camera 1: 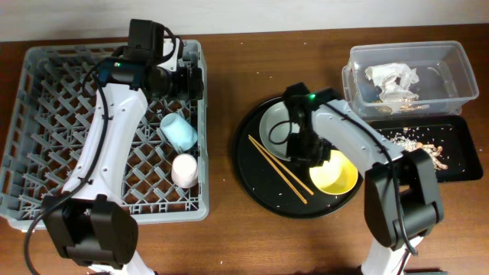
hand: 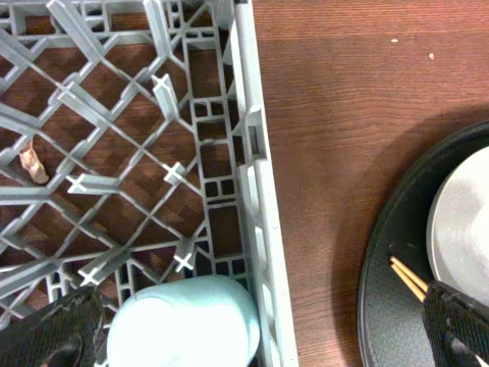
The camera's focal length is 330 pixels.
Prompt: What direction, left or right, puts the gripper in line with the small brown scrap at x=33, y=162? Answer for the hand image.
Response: left

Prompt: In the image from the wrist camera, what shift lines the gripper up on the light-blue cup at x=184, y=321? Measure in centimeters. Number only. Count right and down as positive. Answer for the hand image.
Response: [-4.3, 7.0]

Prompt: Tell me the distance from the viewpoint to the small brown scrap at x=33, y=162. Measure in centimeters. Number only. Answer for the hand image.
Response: 26.5

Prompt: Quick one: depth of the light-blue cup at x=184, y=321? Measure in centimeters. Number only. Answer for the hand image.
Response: 17.4

